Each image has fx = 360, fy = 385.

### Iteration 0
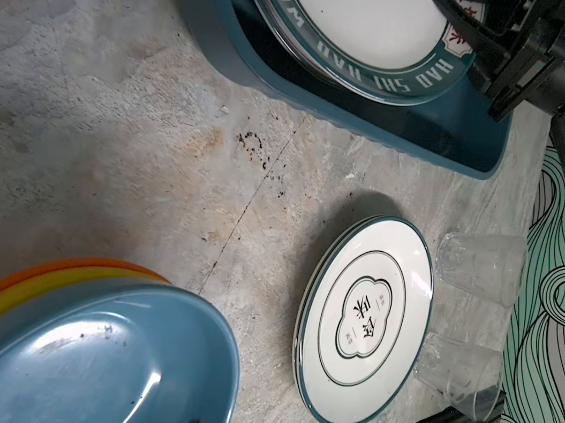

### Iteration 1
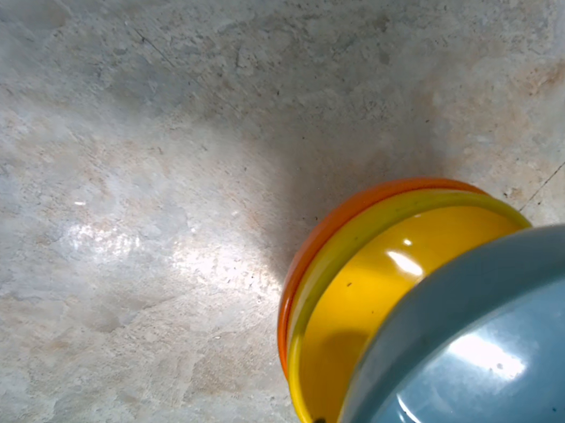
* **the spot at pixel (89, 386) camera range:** 19 cm
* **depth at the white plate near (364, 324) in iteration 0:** 36 cm
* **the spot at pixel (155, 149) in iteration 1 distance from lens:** 16 cm
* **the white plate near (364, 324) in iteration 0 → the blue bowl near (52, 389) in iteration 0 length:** 27 cm
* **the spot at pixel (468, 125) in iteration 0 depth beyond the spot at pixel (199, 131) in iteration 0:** 15 cm
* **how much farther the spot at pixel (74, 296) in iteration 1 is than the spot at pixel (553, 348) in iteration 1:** 8 cm
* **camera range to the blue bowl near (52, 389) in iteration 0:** 16 cm
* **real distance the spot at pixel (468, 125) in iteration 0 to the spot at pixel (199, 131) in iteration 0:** 32 cm
